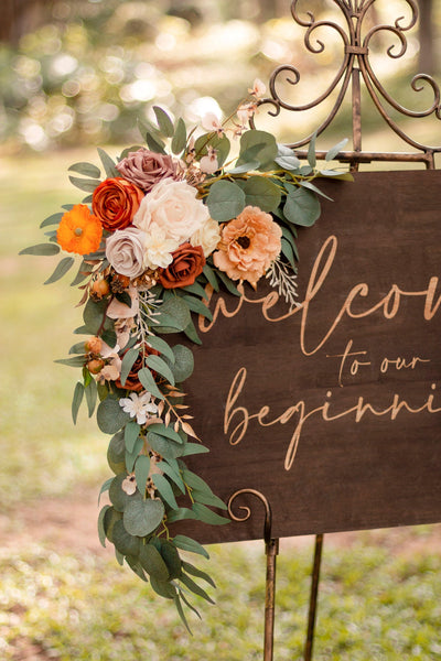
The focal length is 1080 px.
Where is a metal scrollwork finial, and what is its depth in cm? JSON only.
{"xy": [249, 511], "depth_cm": 147.6}
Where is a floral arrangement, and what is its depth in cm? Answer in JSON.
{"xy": [159, 296], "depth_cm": 142.4}
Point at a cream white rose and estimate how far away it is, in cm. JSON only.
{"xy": [171, 210], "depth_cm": 137.2}
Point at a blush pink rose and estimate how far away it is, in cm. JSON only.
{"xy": [147, 169], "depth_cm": 139.0}
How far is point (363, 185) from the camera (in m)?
1.49
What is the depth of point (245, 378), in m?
1.47
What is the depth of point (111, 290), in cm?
139.3
